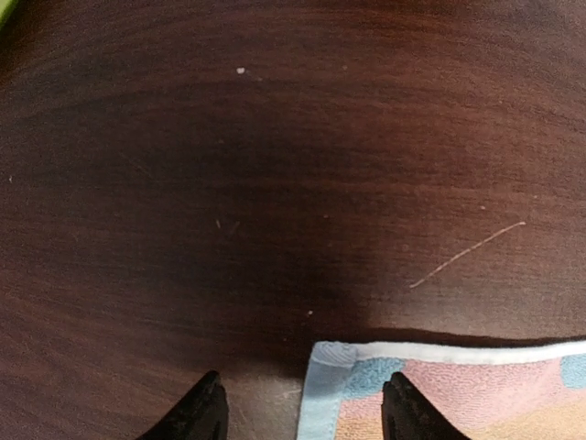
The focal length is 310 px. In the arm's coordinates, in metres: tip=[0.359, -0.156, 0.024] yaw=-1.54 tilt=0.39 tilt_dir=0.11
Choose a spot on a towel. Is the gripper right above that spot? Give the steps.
Towel: at (495, 393)
Spot straight below the gripper: (305, 370)
Gap right in the picture ≈ 0.087 m
Gap up in the picture ≈ -0.022 m
Picture right, in the arm's axes = (cos(yaw), sin(yaw)) = (cos(-1.54), sin(-1.54)) = (0.031, -1.000)
Picture up, in the arm's axes = (-sin(yaw), cos(yaw)) = (1.000, 0.031)
Move = gap right × picture right + gap up × picture up = 0.087 × (0.031, -1.000) + (-0.022) × (1.000, 0.031) = (-0.019, -0.088) m
New position = tip + move = (0.359, -0.156) + (-0.019, -0.088) = (0.340, -0.244) m
Length of the move = √((-0.019)² + (-0.088)²) = 0.090 m
Lined up (within 0.02 m)? 0.090 ≥ 0.02, so no
